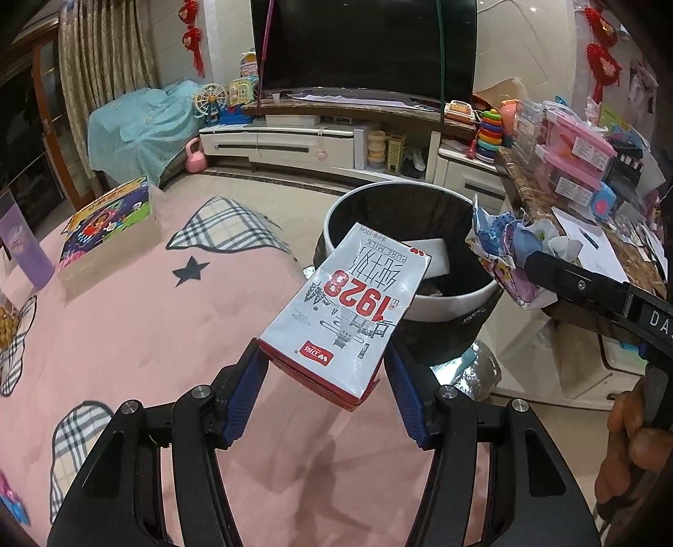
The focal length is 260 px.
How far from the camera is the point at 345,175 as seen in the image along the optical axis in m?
1.258

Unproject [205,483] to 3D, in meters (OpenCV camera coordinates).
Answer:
(-0.027, 0.047, 0.040)

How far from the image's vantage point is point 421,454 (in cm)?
13.5

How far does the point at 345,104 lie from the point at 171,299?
47.67 inches

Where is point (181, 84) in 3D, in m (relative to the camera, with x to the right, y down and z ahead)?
(-1.107, -1.491, 1.361)

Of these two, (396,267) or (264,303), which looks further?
(264,303)

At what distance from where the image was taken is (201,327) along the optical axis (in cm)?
21.2

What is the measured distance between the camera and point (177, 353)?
19.5 cm

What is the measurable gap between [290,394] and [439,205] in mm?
292

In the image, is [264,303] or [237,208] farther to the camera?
[237,208]

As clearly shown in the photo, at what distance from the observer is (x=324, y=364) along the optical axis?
9.3 cm

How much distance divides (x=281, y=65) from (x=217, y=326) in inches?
59.15

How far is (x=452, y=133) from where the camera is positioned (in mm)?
895

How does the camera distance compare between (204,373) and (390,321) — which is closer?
(390,321)

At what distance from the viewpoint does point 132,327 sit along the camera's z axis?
0.211 m

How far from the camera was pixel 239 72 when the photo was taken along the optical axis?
52.78 inches

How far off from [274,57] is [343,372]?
160.0 cm

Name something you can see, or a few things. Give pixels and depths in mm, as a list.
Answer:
- milk carton [349,309]: 109 mm
- trash bin [452,301]: 185 mm
